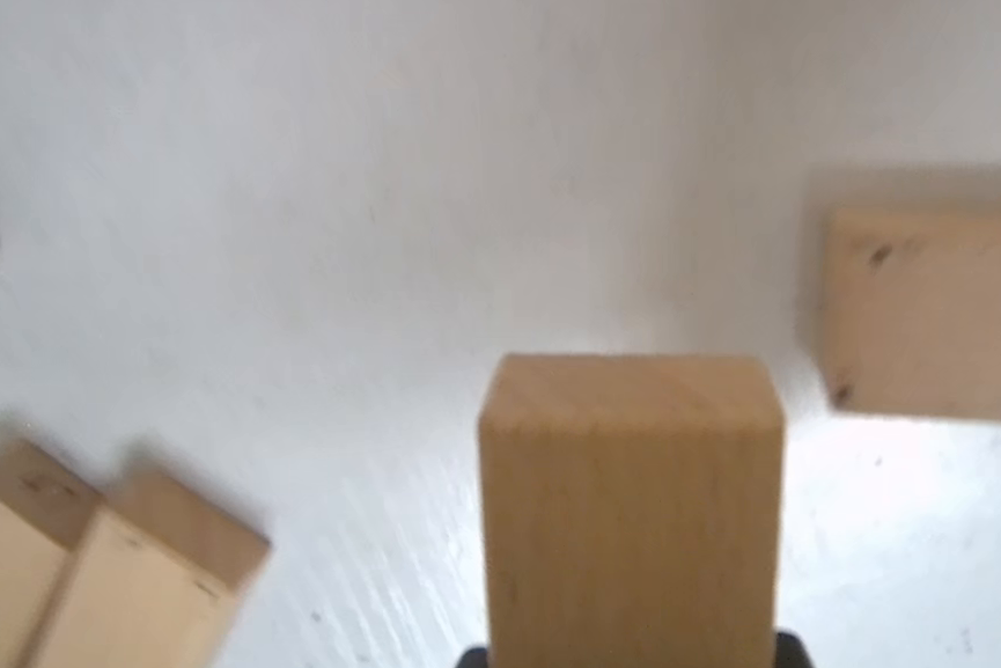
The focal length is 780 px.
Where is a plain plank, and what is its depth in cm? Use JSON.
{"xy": [628, 449], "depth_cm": 7.2}
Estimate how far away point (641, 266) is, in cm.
13.6
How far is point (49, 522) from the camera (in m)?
0.147
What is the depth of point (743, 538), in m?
0.073
